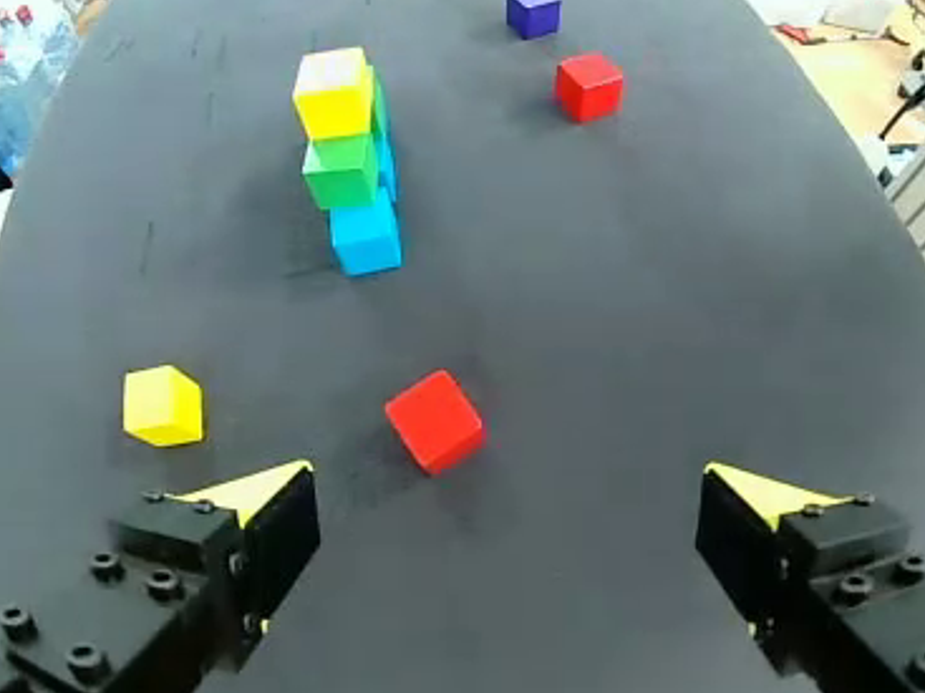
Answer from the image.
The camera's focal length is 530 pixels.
Q1. is a 5cm opening between the fingers wide enough for the blue cube near 366,243? True or false?
A1. True.

Q2. which direction does the yellow cube near 160,394 have to move sideways to be centered in the pic?
A2. Right.

Q3. The blue cube near 366,243 stays put; if you carried the yellow cube near 160,394 there, would you move it right or left across the image?
A3. Right.

Q4. For the red cube near 434,417 to end up at the yellow cube near 160,394, does it shift right or left?
A4. Left.

Q5. To get the yellow cube near 160,394 to the blue cube near 366,243, which way does it have to go in the frame: down or up?
A5. Up.

Q6. To put the blue cube near 366,243 at the red cube near 434,417, which way in the frame must it move? Answer with up or down.
A6. Down.

